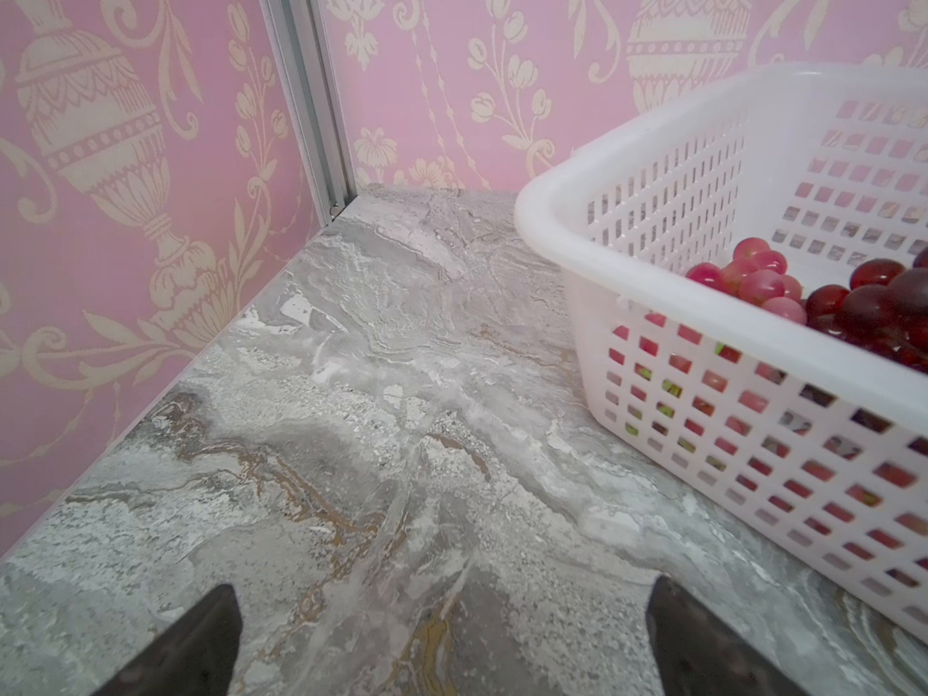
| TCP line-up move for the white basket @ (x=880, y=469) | Right 115 millimeters / up 15 millimeters |
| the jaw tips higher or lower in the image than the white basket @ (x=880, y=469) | Lower |
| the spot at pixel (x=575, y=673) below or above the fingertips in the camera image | Below |
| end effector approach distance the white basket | 24 millimeters |
